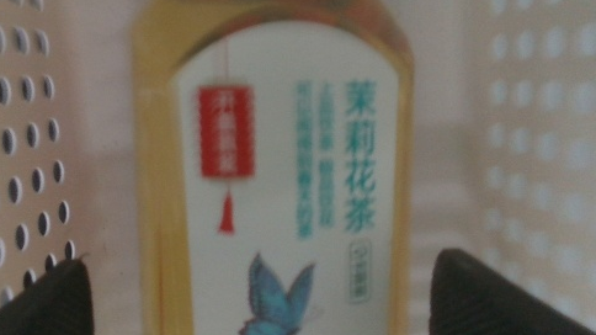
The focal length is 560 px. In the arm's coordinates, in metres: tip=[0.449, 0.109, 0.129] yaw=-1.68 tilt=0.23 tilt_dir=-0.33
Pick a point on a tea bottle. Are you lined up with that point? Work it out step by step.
Tea bottle: at (271, 168)
Going straight down, the gripper lands at: (252, 263)
Gap right in the image ≈ 0.006 m
Gap up in the image ≈ 0.025 m
Image right, in the arm's axes = (cos(yaw), sin(yaw)) = (cos(-1.68), sin(-1.68)) = (-0.109, -0.994)
Image up, in the arm's axes = (-sin(yaw), cos(yaw)) = (0.994, -0.109)
Move = gap right * image right + gap up * image up = 0.006 * (-0.109, -0.994) + 0.025 * (0.994, -0.109) = (0.024, -0.009) m
Target = tip + move = (0.449, 0.109) + (0.024, -0.009) = (0.473, 0.100) m
Length of the move = sqrt(0.024^2 + (-0.009)^2) = 0.026 m
Lined up (within 0.02 m)? 0.026 >= 0.02, so no
